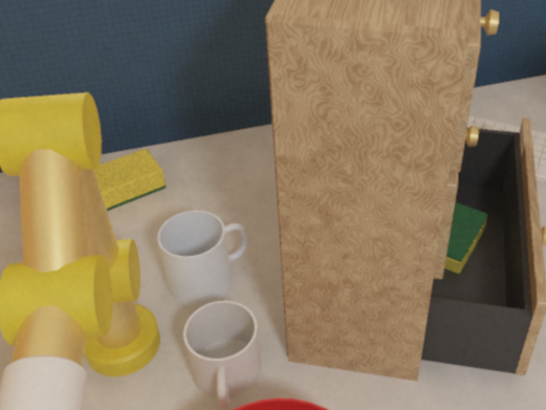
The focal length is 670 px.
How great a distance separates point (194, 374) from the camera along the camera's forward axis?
2.817 ft

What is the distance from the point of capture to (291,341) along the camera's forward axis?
0.863m

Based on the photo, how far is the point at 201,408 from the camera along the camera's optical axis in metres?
0.854

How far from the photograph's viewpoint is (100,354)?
0.880m

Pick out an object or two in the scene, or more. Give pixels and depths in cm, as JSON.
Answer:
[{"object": "mug", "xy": [221, 340], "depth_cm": 92.2}, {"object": "sponge", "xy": [129, 178], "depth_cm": 112.2}]

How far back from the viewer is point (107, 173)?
3.724ft

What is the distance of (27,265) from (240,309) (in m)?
0.314

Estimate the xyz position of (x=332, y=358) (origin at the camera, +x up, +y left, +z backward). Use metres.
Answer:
(-0.195, -0.077, -0.868)

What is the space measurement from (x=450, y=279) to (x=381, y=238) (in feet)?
0.975

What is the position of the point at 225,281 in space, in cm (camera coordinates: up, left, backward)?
(-10.8, 6.6, -97.3)

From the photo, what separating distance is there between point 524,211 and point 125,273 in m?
0.522

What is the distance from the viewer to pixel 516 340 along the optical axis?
0.799m

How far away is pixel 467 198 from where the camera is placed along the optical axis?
1078mm

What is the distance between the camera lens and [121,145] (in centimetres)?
132.6
